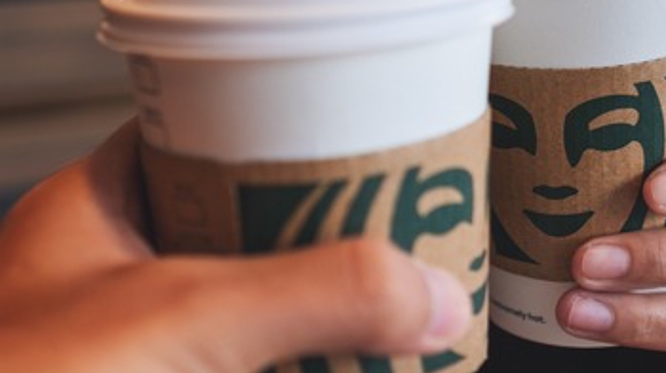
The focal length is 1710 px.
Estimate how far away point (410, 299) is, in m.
0.37
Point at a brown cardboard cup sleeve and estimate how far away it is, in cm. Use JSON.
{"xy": [339, 212], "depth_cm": 37.5}
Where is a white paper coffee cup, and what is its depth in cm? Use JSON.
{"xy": [311, 111], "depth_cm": 37.4}
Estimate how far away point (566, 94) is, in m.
0.42
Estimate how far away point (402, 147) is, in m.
0.38
